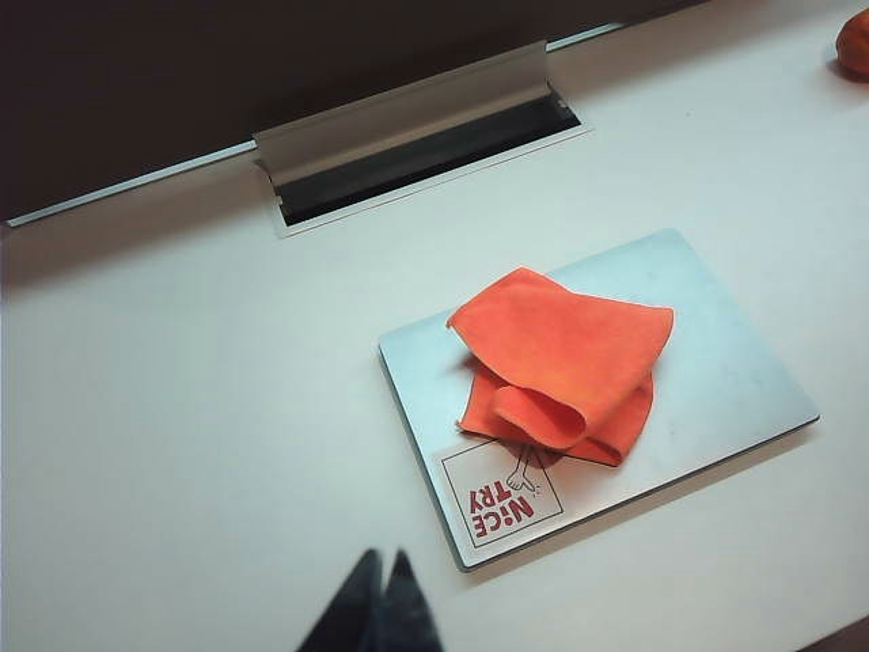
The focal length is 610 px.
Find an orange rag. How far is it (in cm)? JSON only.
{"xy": [565, 359], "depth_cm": 52.3}
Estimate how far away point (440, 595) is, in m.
0.488
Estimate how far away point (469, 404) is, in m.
0.544
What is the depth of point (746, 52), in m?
0.801
